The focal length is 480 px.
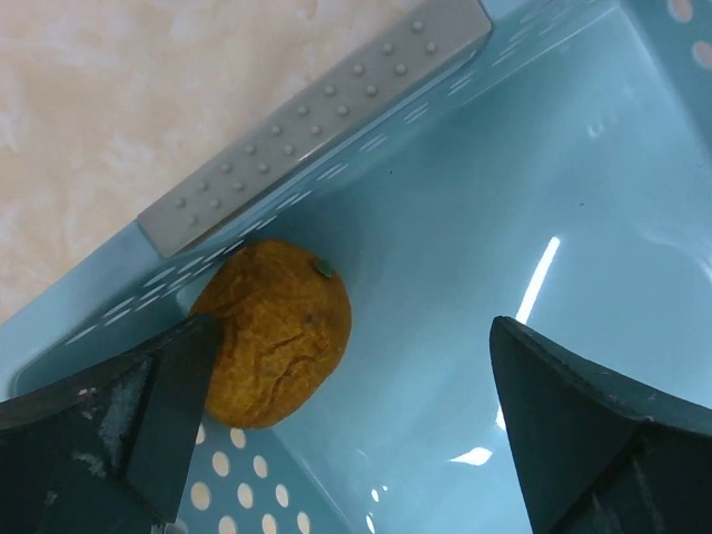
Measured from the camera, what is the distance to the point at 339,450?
0.201 metres

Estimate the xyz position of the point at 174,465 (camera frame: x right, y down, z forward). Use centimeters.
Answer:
(-4.4, 4.8, 11.5)

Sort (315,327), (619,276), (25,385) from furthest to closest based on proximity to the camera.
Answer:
(619,276) > (315,327) > (25,385)

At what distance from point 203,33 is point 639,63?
0.146 metres

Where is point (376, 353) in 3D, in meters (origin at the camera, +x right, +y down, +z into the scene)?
(0.008, 0.034, 0.188)

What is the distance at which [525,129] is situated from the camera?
163 millimetres

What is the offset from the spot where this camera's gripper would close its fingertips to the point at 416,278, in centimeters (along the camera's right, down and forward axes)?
(2.5, -1.5, 3.0)

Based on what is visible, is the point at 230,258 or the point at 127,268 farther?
the point at 230,258

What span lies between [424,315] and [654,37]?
0.382ft

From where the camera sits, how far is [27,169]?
187 millimetres

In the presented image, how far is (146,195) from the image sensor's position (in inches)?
7.23

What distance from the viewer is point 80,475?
0.076 meters

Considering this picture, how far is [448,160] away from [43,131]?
6.07 inches

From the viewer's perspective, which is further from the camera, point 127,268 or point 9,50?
point 9,50

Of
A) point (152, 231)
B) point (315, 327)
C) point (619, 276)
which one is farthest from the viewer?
point (619, 276)

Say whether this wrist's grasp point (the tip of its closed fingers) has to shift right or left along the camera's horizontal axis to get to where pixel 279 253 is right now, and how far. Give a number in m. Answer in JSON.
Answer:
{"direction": "left", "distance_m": 0.022}

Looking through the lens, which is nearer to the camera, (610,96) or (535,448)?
(535,448)

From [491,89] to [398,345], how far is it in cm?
9.8

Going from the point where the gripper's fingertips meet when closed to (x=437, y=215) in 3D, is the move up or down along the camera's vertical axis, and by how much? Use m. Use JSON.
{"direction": "up", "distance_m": 0.038}

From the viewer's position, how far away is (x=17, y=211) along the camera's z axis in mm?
192

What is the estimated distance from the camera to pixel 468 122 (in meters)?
0.164

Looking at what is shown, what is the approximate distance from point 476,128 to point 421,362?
89 millimetres

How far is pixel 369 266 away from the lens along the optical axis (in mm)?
180

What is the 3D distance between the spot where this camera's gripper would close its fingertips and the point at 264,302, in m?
0.027

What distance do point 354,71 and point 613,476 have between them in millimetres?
82

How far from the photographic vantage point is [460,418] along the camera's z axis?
0.630 feet

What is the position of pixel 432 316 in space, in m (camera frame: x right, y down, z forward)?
(0.029, 0.019, 0.183)
